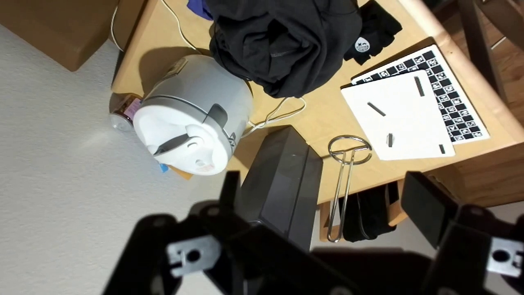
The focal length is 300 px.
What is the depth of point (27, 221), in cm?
81.5
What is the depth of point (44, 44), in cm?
88.5
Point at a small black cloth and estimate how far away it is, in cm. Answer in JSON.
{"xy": [377, 30], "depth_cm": 60.2}
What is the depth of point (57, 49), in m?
0.886
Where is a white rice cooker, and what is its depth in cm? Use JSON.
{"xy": [195, 110], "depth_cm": 68.2}
